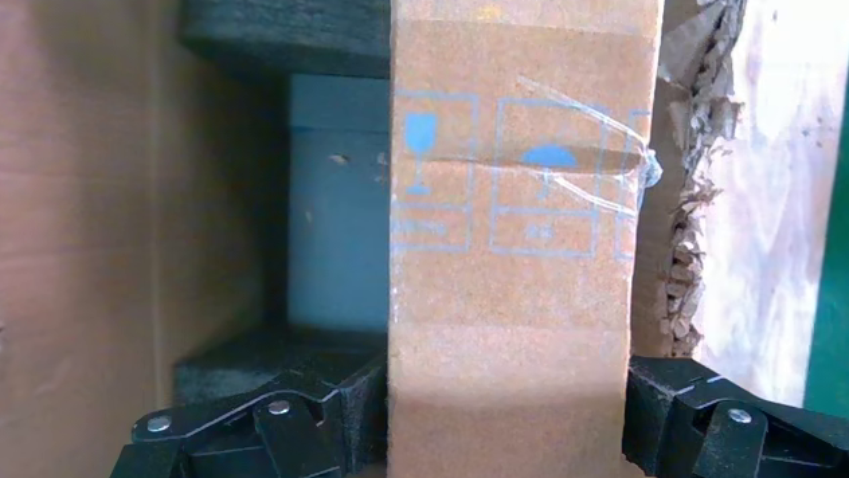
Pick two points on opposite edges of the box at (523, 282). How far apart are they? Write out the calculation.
Real size ~ 5.0 cm
Endpoints: (390, 281), (632, 284)
Size in the image = sqrt((632 - 390)**2 + (284 - 281)**2) = 242 px
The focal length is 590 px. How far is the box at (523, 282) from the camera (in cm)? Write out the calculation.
Distance = focal length * real size / size in the image = 590 * 5.0 / 242 = 12.2 cm
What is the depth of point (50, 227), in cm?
26.6
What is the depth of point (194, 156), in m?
0.387
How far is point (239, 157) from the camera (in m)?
0.450
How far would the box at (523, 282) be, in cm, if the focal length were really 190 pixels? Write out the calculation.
Distance = focal length * real size / size in the image = 190 * 5.0 / 242 = 3.9 cm
